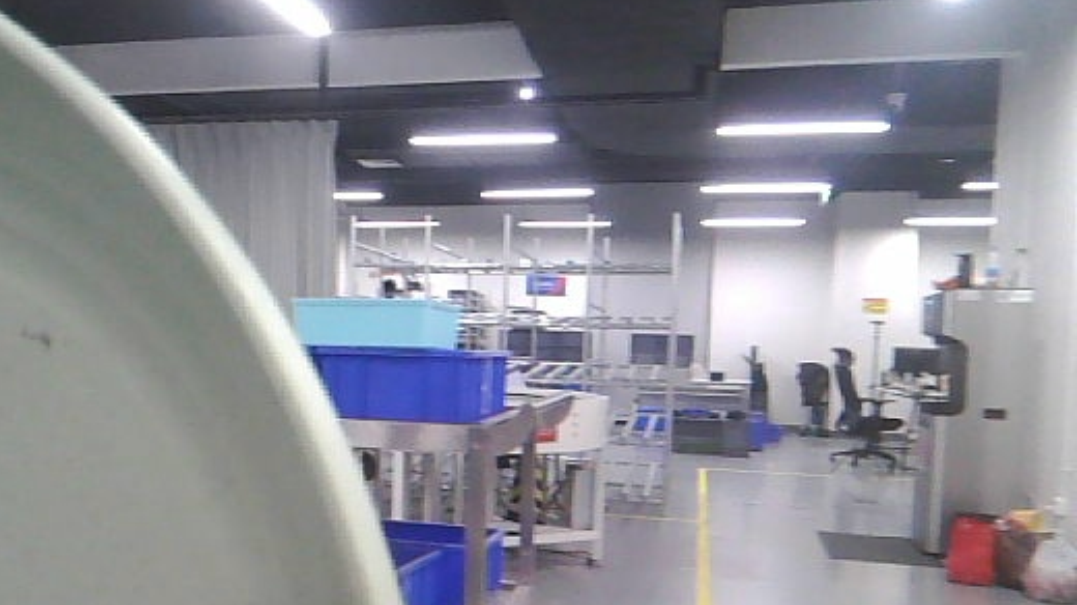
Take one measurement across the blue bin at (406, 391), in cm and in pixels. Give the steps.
Physical span ≈ 13.8 cm
Edge pixels: (406, 419), (408, 348)
Apparent span = √((408 − 406)² + (419 − 348)²) = 71 px
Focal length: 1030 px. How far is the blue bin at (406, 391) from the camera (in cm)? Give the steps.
Depth = focal length × physical span / apparent span = 1030 × 13.8 / 71 = 200.2 cm
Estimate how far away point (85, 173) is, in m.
0.130
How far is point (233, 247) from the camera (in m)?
0.119
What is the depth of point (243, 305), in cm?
11.3
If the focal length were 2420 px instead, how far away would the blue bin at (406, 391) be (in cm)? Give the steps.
Depth = focal length × physical span / apparent span = 2420 × 13.8 / 71 = 470.4 cm
